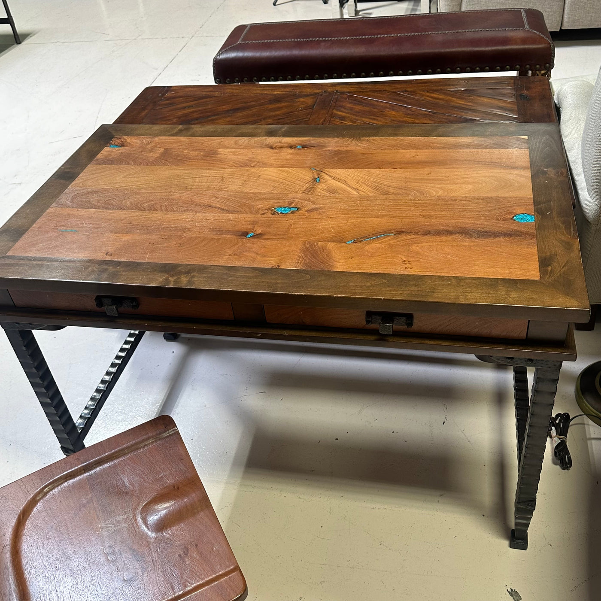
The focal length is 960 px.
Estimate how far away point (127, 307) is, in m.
2.387
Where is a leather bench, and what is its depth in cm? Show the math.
Pixel: (388, 47)
Edges: (215, 56), (549, 37)
Size in pixels = √((549 - 215)² + (56 - 37)²) = 335 px
Actual size ≈ 125.0 cm
Depth = focal length × actual size / size in pixels = 960 × 125.0 / 335 = 358.2 cm
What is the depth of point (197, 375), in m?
3.076
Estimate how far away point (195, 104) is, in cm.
301.7
